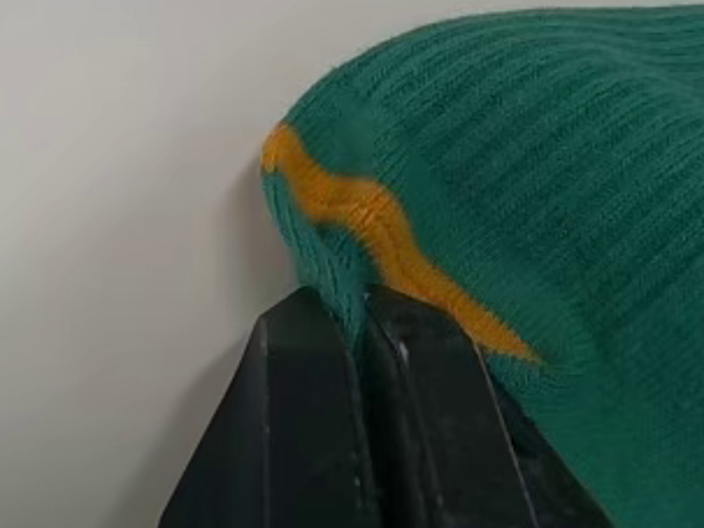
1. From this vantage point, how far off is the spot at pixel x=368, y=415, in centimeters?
7.8 centimeters.
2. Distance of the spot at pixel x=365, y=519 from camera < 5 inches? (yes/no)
Yes.
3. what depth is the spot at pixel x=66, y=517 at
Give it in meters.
0.096 meters.
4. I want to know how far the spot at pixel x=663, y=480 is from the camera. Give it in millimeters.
102 millimeters.
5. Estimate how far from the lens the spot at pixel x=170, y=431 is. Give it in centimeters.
10.1 centimeters.
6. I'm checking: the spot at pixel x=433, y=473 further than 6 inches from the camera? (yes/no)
No.
